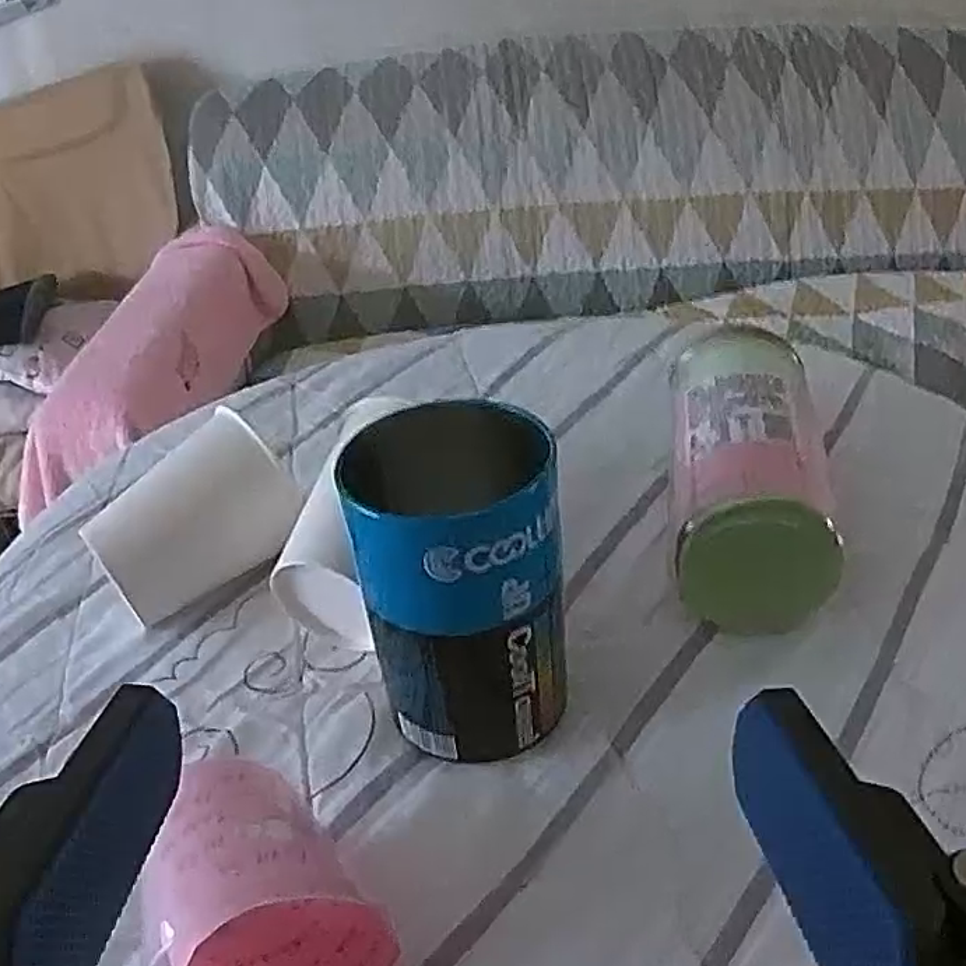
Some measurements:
### To make 'the pink cup is ___ the camera than the green lid' true, which would you put in the blank, closer to or farther from?
closer to

### Plotting raw top-origin pixel (x, y) centers on a standard y-up chart, which point sits nearer the chart's top, the green lid or the pink cup?
the pink cup

### Which would be the incorrect pick if the instruction was 'take the one on the right in this view', the pink cup or the green lid?
the pink cup

### One statement says the pink cup is right of the image centre; another says it is left. Which should be accepted, the first or the second?
the second

### If someone wrongly assumed the green lid and the pink cup were equally far from the camera, would they overestimate or underestimate how big the pink cup is compared with the green lid?
overestimate

